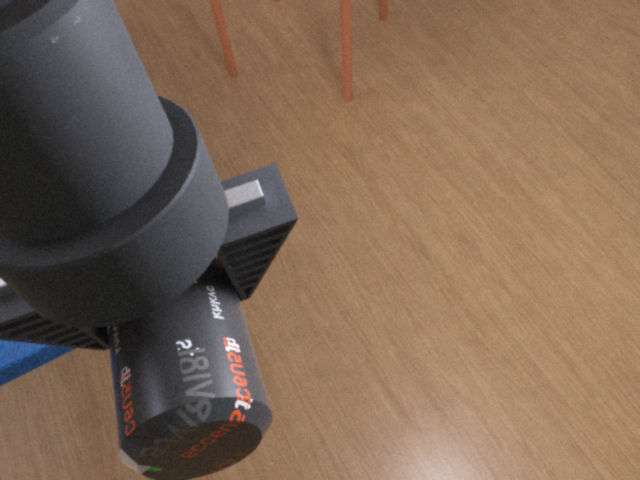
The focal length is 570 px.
For pixel x=28, y=87 versus pixel x=49, y=229, closer to the camera is pixel x=28, y=87.
From the viewpoint of this photo, pixel x=177, y=262 is 19.2 centimeters away.
The distance from the camera to pixel x=269, y=209 is 22.9 centimeters.
In camera coordinates, pixel x=234, y=397 has a depth of 21.3 centimeters.
The distance from the camera to pixel x=38, y=46 is 13.4 centimeters.
In camera coordinates, pixel x=20, y=15 has a depth of 13.4 centimeters.
